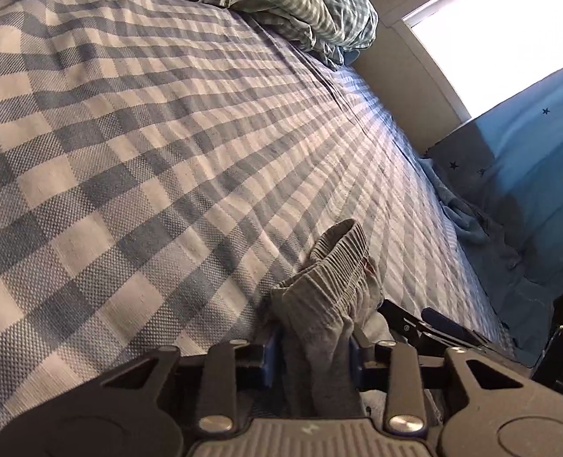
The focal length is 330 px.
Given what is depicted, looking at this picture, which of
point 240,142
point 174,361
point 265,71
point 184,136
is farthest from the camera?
point 265,71

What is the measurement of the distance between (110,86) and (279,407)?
7.39 inches

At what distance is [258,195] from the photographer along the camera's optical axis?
0.21 meters

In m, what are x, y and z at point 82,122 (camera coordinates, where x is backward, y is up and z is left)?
(-0.127, 0.051, 0.095)

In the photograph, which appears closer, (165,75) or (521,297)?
(165,75)

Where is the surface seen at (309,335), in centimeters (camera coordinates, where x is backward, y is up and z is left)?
(-13.2, -4.5, -1.2)

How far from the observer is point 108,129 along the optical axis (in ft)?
0.45

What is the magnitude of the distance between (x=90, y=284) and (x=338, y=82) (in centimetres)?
72.5

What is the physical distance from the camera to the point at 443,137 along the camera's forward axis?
113.1 centimetres

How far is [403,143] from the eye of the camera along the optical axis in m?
1.01

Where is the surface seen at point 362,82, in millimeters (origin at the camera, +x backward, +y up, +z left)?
(-1070, 535, -282)

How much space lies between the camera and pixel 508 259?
1164 millimetres

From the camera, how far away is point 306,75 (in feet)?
1.65

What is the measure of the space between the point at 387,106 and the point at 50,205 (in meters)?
1.26

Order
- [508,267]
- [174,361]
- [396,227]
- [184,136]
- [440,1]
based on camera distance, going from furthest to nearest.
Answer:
1. [508,267]
2. [440,1]
3. [396,227]
4. [184,136]
5. [174,361]

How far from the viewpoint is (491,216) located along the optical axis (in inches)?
47.02

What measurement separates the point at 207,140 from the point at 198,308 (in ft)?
0.37

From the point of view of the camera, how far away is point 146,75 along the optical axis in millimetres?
183

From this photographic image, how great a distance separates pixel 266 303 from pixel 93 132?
0.398 feet

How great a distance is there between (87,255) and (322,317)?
0.10 meters

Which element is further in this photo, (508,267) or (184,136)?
(508,267)

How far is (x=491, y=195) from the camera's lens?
3.835ft

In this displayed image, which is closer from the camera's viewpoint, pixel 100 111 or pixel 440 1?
pixel 100 111
